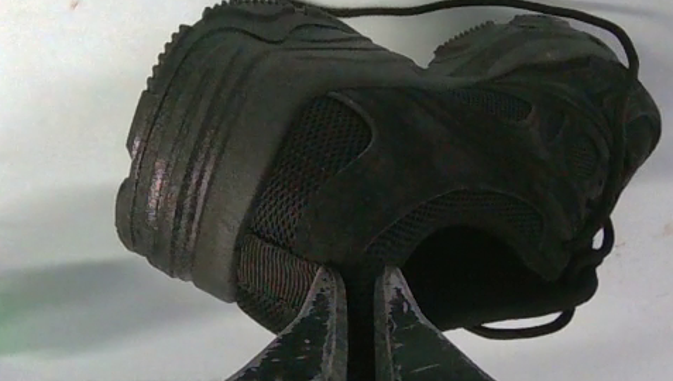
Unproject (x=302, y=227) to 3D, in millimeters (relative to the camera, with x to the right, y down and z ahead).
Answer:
(-8, 9, 146)

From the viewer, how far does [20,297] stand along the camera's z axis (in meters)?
0.329

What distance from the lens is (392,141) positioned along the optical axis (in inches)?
6.19

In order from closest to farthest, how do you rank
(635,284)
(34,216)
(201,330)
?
(34,216), (201,330), (635,284)

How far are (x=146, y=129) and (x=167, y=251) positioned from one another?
0.107 ft

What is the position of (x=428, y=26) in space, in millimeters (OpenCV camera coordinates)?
(46, -82, 303)

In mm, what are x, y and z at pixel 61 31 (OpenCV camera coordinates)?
(-118, -68, 268)

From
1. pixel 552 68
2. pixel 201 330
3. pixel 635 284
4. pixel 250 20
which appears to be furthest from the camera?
pixel 635 284

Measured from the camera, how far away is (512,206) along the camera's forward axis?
17.7 centimetres

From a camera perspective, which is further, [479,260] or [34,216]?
[34,216]

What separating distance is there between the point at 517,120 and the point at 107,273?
23.8 cm

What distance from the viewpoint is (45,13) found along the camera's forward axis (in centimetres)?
26.4

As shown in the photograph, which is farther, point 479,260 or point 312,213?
point 479,260

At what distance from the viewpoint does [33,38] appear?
0.268 metres

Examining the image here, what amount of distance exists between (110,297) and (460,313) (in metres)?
0.225

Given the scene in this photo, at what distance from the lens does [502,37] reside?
264 mm

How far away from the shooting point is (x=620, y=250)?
415 millimetres

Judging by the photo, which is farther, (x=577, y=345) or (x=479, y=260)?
(x=577, y=345)

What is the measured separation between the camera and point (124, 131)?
0.974ft

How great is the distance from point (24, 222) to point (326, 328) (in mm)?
258

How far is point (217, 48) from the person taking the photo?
0.539ft

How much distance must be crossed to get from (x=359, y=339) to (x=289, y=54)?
0.263ft
